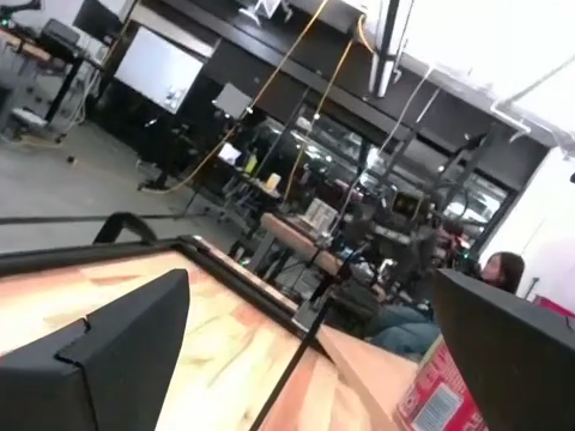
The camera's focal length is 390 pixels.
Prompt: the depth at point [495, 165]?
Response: 4.37 m or so.

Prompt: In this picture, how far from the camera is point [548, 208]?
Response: I'd say 4.17 m.

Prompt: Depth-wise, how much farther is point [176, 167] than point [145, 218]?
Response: by 0.68 m

